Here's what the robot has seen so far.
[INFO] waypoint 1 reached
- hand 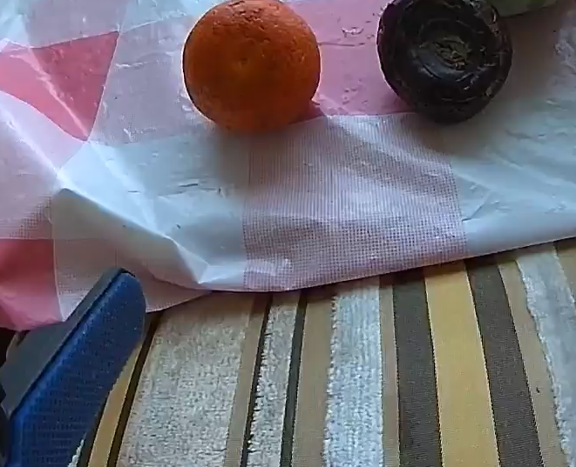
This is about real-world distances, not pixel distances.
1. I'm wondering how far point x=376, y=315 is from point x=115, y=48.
14.0 cm
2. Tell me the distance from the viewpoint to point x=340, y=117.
15.3 cm
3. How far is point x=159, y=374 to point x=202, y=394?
1.3 cm
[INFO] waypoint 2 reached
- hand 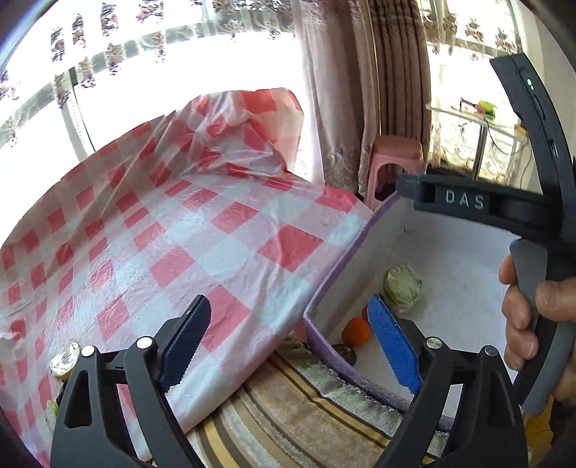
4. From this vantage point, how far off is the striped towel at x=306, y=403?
13.7 cm
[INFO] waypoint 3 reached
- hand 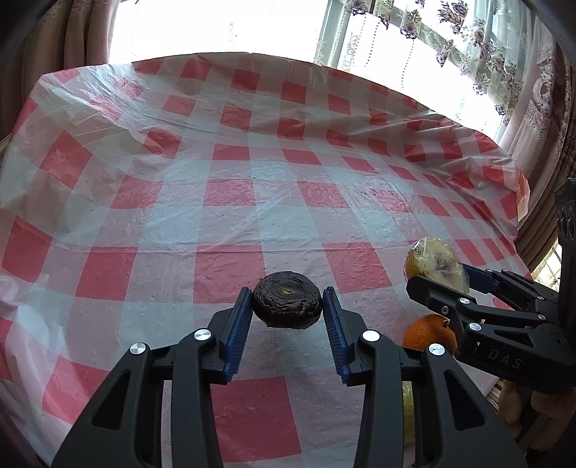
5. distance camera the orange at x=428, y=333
11.9 cm
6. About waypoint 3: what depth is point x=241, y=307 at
10.1 cm
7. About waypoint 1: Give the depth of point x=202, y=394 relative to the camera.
12.5 cm
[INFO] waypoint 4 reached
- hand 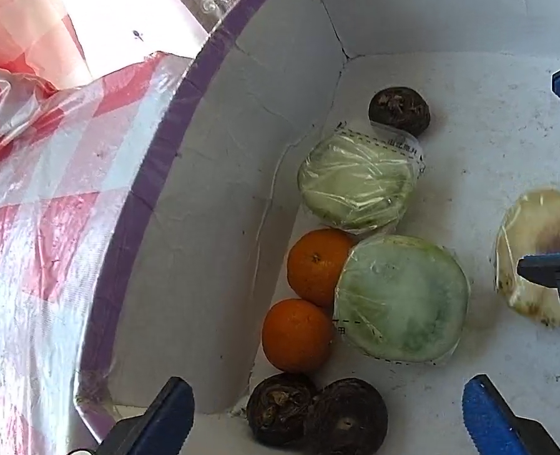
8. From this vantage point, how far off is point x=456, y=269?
15.7 cm
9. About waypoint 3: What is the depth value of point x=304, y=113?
42.7 cm
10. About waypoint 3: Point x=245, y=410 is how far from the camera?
10.1 cm
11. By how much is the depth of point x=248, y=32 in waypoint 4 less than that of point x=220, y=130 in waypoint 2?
16.4 cm
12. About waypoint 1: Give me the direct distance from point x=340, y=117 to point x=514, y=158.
5.2 cm
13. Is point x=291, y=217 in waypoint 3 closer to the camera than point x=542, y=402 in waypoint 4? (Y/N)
N
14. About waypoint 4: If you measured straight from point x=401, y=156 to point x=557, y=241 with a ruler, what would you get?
9.4 cm
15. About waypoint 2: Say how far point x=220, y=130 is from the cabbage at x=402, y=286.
40.3 cm
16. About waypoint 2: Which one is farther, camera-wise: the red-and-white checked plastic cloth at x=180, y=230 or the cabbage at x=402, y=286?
the red-and-white checked plastic cloth
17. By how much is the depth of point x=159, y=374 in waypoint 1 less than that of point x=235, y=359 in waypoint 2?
3.3 cm
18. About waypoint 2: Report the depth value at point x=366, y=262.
28.7 cm
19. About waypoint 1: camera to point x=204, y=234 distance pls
14.4 cm
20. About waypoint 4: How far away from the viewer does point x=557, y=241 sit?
14.0 cm
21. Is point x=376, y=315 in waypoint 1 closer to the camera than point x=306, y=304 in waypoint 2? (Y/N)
Y
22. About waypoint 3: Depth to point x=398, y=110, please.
49.1 cm
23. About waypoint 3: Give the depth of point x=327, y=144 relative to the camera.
42.4 cm
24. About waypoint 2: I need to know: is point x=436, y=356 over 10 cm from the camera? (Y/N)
N
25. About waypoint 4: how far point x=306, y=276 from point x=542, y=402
13.6 cm
